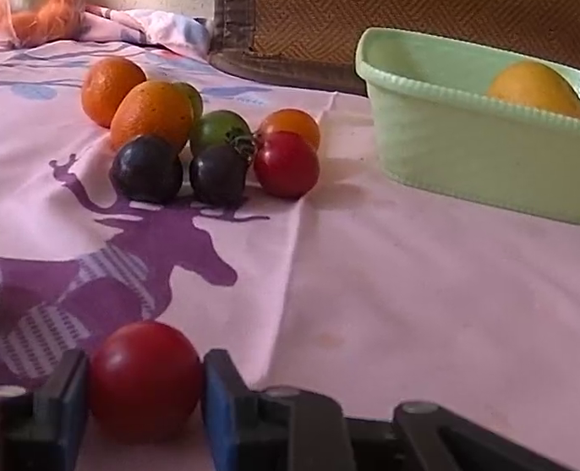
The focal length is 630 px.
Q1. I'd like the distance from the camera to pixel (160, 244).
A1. 9.0 in

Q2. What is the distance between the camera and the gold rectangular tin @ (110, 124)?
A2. not in frame

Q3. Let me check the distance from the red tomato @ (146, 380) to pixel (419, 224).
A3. 6.6 in

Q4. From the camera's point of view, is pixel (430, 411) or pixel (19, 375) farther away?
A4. pixel (19, 375)

